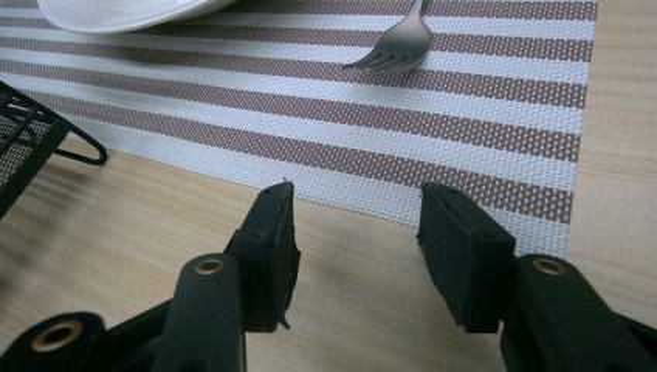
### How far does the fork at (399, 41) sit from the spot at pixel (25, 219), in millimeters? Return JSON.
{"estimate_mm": 203}

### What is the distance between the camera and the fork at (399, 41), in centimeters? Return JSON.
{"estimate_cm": 15.1}

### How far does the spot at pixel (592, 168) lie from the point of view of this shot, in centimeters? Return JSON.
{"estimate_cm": 11.1}

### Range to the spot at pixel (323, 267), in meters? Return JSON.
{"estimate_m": 0.119}

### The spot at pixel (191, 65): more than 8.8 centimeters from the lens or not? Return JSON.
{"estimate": true}

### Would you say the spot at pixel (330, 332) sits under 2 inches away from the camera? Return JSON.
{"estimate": false}

